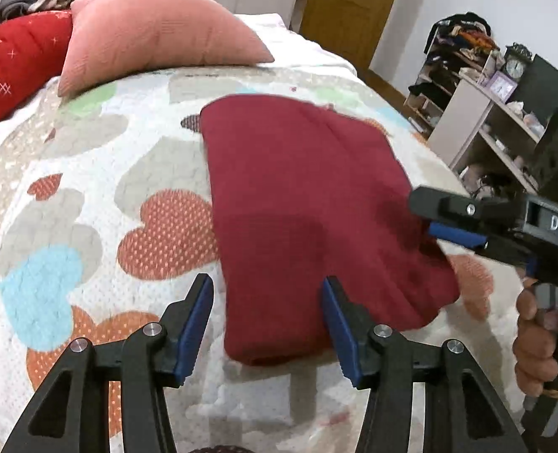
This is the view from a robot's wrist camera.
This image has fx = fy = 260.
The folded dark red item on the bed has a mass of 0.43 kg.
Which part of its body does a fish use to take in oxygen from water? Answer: A fish uses its gills to take in oxygen from water.
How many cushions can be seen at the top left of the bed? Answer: Two cushions.
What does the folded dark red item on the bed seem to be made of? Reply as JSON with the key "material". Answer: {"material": "fabric"}
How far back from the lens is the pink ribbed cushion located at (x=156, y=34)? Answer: 30 centimetres
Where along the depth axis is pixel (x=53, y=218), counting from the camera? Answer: 16 centimetres
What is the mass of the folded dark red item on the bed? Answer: The folded dark red item has a mass of 0.43 kg.
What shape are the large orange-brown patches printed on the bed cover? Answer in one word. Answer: Heart
